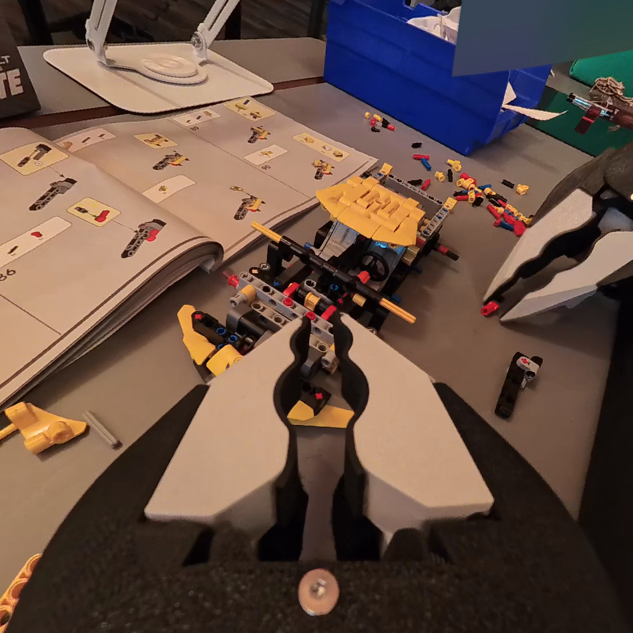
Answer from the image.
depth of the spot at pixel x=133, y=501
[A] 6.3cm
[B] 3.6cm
[A] 6.3cm
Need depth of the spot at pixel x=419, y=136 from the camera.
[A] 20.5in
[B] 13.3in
[A] 20.5in
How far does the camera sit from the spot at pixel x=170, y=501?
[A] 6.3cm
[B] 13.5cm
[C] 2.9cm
[A] 6.3cm
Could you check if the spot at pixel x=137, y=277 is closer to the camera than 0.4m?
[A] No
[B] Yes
[B] Yes
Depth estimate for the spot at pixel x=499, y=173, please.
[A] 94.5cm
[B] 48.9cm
[B] 48.9cm
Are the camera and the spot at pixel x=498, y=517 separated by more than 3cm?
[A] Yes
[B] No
[A] Yes
